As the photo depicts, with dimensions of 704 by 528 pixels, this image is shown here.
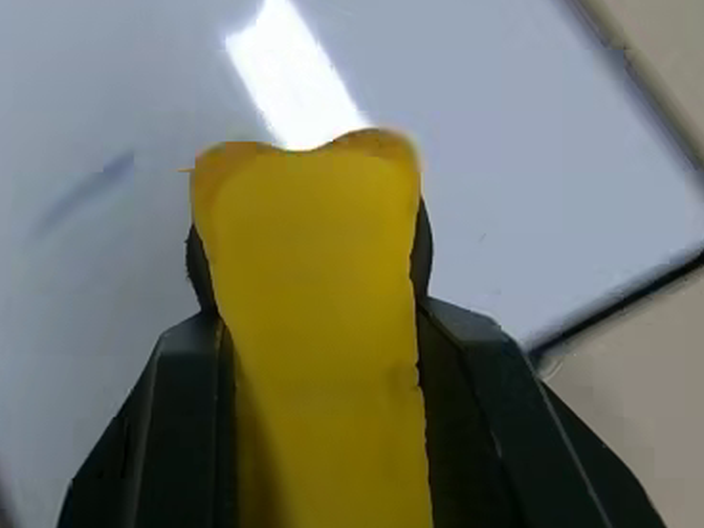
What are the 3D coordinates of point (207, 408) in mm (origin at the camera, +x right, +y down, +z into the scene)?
(-14, 14, 72)

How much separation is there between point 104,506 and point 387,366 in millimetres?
37

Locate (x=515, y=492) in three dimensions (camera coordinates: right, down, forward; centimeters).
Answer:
(1.4, 1.9, 6.6)

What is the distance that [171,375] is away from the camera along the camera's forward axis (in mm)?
76

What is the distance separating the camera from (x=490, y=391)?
7.5cm

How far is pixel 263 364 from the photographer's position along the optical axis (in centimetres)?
8.6

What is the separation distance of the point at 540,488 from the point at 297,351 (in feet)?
0.103

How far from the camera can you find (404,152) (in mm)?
99

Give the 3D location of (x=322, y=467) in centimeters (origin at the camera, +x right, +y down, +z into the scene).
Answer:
(-0.3, 2.3, 8.5)

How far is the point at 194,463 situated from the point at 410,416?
3.1 cm

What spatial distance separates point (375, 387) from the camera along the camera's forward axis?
0.288ft

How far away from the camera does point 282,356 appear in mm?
87

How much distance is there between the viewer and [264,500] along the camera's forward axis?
3.30 inches

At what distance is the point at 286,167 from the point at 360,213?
11 mm

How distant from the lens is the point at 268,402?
3.36 inches

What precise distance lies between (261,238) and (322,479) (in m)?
0.029

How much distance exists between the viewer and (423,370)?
0.091 metres

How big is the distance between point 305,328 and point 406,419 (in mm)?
16
